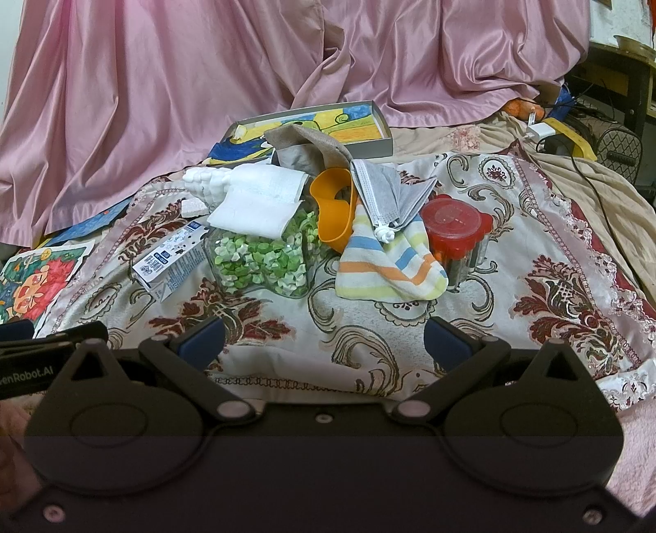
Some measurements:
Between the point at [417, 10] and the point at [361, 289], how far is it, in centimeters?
72.3
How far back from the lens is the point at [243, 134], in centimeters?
68.1
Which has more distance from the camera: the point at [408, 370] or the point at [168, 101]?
point at [168, 101]
